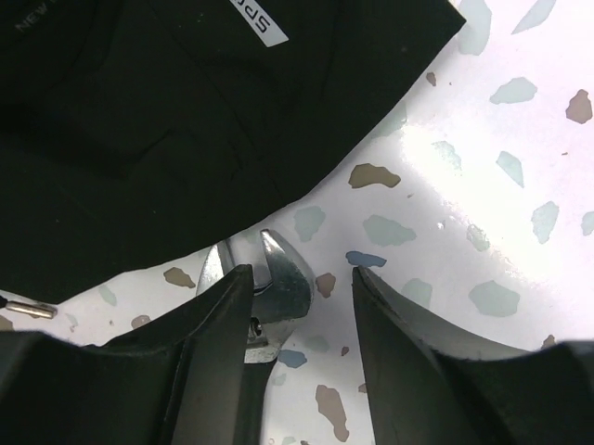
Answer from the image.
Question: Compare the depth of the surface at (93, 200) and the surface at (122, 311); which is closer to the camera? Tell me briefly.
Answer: The closer one is the surface at (93, 200).

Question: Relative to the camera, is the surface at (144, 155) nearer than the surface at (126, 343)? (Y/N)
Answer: N

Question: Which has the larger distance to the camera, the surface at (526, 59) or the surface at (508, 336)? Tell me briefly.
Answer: The surface at (508, 336) is further away.

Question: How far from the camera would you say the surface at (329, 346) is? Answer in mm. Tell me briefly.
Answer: It's 162 mm away.

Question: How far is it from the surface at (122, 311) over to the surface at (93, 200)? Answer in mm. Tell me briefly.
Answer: That's roughly 61 mm.

